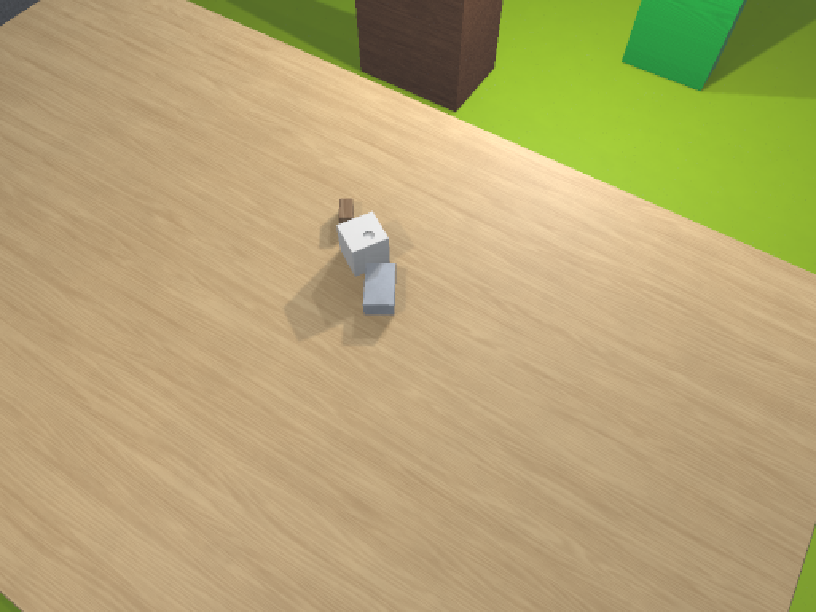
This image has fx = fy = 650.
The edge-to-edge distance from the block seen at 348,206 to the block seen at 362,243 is 1.2 inches.
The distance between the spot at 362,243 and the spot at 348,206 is 4.6 inches.
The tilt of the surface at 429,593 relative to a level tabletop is 0°.
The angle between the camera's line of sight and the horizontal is 58°.
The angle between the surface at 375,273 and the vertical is 90°.
